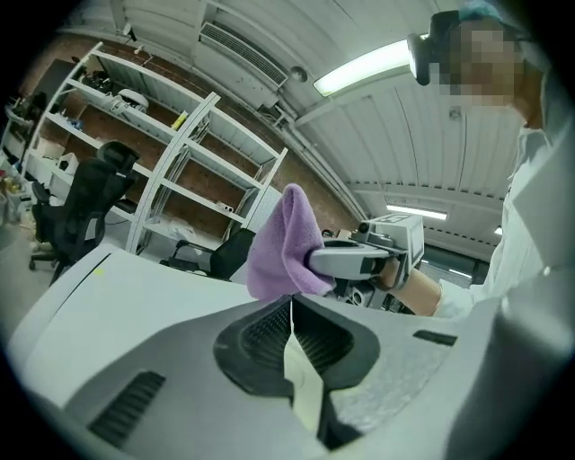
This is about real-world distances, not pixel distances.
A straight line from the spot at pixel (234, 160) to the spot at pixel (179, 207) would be 1.03 meters long.
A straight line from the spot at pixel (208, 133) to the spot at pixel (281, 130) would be 1.11 meters long.
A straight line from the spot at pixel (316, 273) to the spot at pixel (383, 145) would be 2.48 meters long.
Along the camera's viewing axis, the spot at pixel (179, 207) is 1.54 meters out.
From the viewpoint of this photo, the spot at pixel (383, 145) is 1.67 meters away.
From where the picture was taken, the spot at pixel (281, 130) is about 1.92 meters away.
